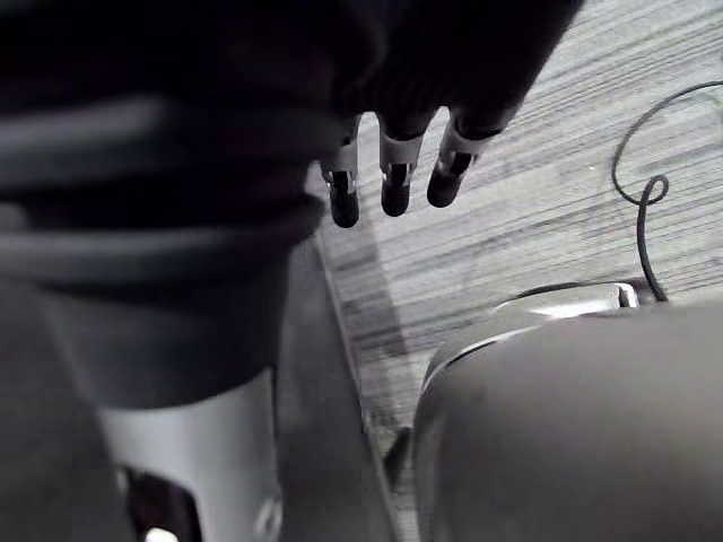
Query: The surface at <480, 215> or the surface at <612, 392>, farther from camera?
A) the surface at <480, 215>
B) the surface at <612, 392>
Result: A) the surface at <480, 215>
